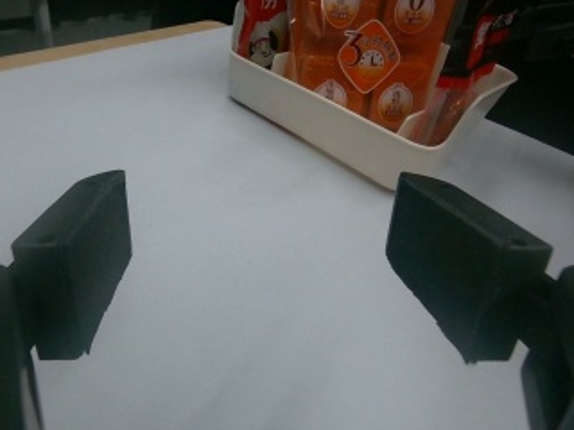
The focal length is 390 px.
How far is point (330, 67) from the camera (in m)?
0.345
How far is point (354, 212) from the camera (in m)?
0.305
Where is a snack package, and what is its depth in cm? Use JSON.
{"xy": [365, 42], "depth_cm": 34.0}
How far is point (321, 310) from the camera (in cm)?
22.8
